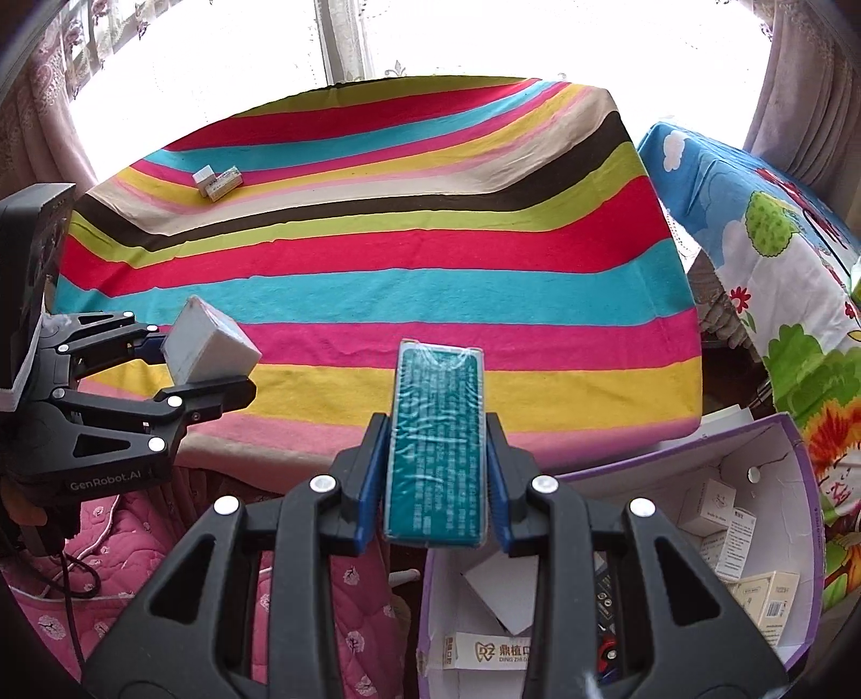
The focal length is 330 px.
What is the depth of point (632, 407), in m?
0.190
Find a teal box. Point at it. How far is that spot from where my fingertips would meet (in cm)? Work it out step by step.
Where the fingertips would meet: at (438, 425), depth ~ 12.9 cm
Teal box: at (436, 441), depth ~ 9.5 cm
Forward = object depth - fingertip depth = 9.5 - 12.9 = -3.4 cm
Right of the fingertips ~ -0.1 cm
Down from the fingertips ~ -0.4 cm
Distance = sqrt(forward**2 + right**2 + down**2) = sqrt((-3.4)**2 + (-0.1)**2 + (-0.4)**2) = 3.4 cm
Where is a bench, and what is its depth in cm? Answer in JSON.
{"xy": [376, 269], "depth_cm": 29.6}
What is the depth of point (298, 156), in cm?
51.8
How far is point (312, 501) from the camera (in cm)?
6.9
